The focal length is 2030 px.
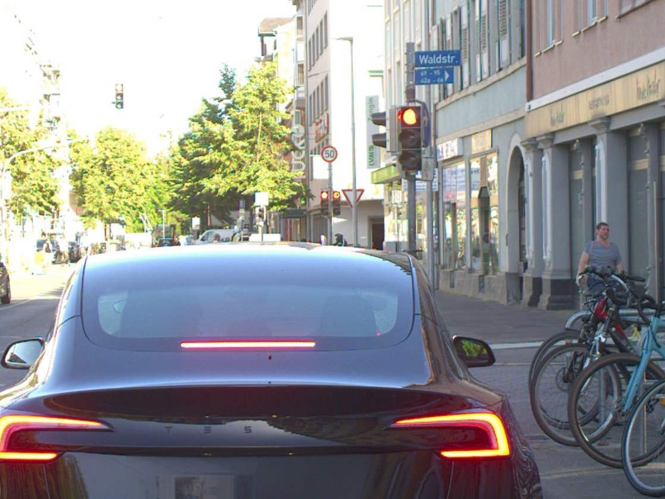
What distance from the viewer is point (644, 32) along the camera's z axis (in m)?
31.2

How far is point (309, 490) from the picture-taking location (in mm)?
5732

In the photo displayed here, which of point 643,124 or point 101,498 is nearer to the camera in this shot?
point 101,498

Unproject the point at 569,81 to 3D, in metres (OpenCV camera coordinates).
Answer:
(4.35, -3.06, 37.60)

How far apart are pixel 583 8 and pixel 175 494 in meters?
31.3

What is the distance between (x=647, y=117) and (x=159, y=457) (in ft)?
85.1

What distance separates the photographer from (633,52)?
32030 millimetres

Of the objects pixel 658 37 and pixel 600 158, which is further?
pixel 600 158

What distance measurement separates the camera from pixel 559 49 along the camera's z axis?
39156 mm

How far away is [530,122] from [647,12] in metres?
11.7

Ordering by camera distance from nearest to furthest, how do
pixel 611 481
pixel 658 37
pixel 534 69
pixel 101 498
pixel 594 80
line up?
pixel 101 498 < pixel 611 481 < pixel 658 37 < pixel 594 80 < pixel 534 69

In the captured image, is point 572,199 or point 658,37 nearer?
point 658,37

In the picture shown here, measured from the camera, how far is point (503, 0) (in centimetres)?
4555

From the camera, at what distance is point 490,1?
158 ft

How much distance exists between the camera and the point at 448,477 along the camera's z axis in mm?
5885

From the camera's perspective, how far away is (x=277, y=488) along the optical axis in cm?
575

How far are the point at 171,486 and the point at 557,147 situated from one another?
33970 mm

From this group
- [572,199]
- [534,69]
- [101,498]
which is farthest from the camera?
[534,69]

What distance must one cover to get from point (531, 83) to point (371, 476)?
36908 millimetres

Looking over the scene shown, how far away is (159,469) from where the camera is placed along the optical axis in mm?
5759

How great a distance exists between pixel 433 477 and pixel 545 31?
35.2 m

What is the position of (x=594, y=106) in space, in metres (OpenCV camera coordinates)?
(4.43, -2.41, 34.64)

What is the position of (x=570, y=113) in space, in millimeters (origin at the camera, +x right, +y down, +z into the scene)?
(4338, -2461, 37356)
